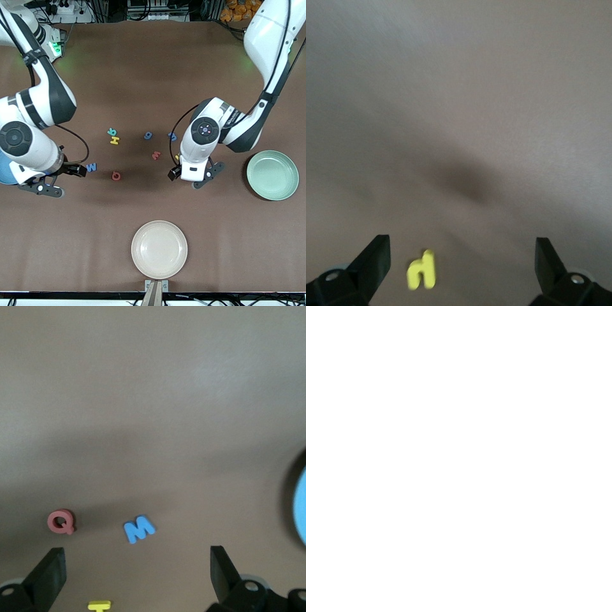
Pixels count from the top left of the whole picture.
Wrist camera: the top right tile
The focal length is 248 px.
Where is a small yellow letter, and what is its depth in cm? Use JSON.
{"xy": [423, 269], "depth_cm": 22.0}
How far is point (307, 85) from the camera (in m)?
0.19
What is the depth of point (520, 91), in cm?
20.1
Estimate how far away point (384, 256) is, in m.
0.14
